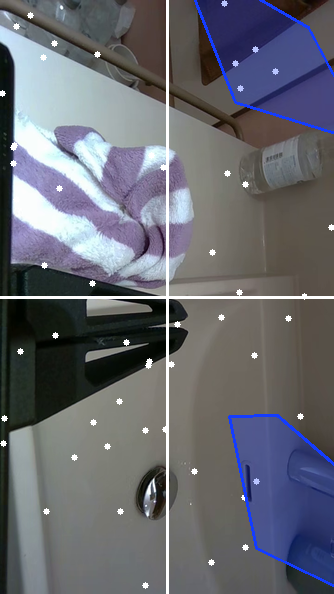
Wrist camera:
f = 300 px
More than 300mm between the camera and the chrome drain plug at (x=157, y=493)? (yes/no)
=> yes
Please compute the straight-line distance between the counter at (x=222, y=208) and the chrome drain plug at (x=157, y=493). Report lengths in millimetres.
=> 415mm
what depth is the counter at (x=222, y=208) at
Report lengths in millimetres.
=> 449mm
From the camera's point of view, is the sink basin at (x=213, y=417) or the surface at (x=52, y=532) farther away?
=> the sink basin at (x=213, y=417)
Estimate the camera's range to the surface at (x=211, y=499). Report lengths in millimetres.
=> 482mm
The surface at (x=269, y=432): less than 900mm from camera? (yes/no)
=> yes
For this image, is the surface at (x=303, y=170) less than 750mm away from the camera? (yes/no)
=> yes
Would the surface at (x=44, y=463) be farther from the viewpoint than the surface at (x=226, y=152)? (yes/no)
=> no
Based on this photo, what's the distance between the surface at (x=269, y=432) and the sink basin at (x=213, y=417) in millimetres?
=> 85mm
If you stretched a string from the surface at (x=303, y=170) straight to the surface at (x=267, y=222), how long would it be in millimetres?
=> 118mm
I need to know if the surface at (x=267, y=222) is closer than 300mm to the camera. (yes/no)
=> no
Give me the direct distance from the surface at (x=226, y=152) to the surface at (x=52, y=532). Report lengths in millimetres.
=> 539mm
